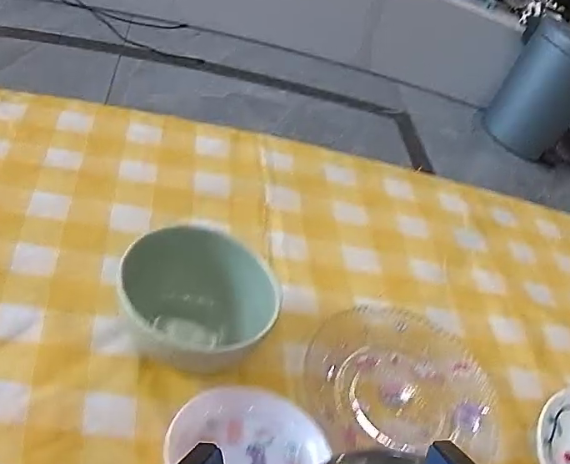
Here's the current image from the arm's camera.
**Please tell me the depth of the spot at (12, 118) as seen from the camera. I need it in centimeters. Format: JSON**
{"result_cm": 50.6}

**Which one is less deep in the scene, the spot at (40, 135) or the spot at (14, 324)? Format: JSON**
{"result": "spot at (14, 324)"}

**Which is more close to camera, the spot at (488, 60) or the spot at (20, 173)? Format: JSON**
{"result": "spot at (20, 173)"}

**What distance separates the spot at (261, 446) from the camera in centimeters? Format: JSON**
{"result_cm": 35.2}

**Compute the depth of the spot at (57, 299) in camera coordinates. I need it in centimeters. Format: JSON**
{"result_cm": 38.7}

